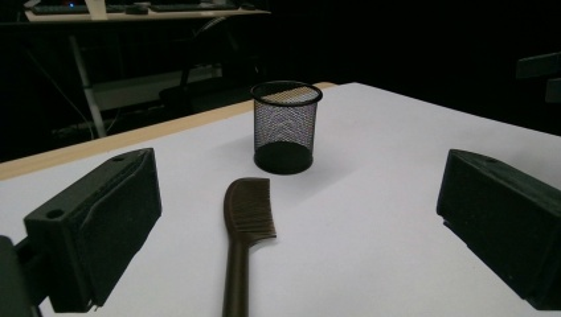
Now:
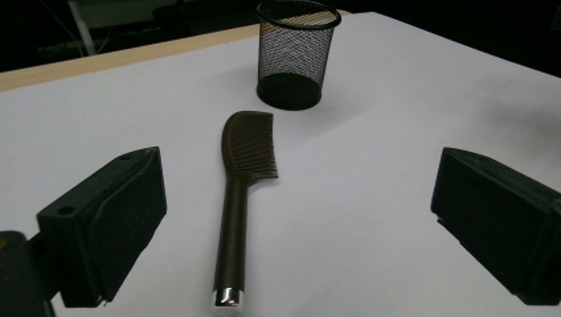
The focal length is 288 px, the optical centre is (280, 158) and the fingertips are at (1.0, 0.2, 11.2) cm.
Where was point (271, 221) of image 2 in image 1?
[272, 279]
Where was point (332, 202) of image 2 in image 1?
[329, 257]
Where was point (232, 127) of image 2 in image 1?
[232, 193]
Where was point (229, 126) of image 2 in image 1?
[230, 192]
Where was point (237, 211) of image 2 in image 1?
[239, 271]
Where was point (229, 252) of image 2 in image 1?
[233, 309]
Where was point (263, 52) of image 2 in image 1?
[258, 125]
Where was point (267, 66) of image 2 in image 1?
[262, 137]
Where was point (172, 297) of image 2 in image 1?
out of view
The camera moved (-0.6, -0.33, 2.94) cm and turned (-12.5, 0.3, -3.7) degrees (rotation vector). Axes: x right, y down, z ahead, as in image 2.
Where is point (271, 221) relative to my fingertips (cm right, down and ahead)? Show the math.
In image 1: (272, 279)
Lens distortion: small
Corrected for the turn = (272, 279) rotated by (12.5, -0.3, 3.7) degrees = (266, 210)
Shift in y = 210 - 221 = -11 px
Pixels from centre = 210 - 158 = 52 px
Depth = (focal length * move down - pixels from centre * move ahead) / shift = (288 * (-0.33) - 52 * 2.94) / (-11) = (-95.04 - 152.88) / (-11) = -247.92 / (-11) = 22.5 cm
Right of the camera = (x - centre x) * depth / focal length = (271 - 280) * 22.5 / 288 = -0.7 cm
Down from the camera = (y - centre y) * depth / focal length = (221 - 158) * 22.5 / 288 = 4.9 cm
From the fingertips = (right, down, depth) - fingertips = (-0.7, 4.9, 22.5) - (1.0, 0.2, 11.2) = (-1.7, 4.7, 11.3) cm
Would closing now pinch that exact spot? no
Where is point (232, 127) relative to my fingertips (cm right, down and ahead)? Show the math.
In image 1: (232, 193)
Lens distortion: small
Corrected for the turn = (232, 193) rotated by (12.5, -0.3, 3.7) degrees = (230, 127)
Shift in x = 230 - 232 = -2 px, too small to triangulate
Estimated depth ≈ 29.6 cm
Right of the camera = (x - centre x) * depth / focal length = (232 - 280) * 29.6 / 288 = -4.9 cm
Down from the camera = (y - centre y) * depth / focal length = (127 - 158) * 29.6 / 288 = -3.2 cm
From the fingertips = (right, down, depth) - fingertips = (-4.9, -3.2, 29.6) - (1.0, 0.2, 11.2) = (-5.9, -3.4, 18.4) cm
Would closing now pinch that exact spot? no
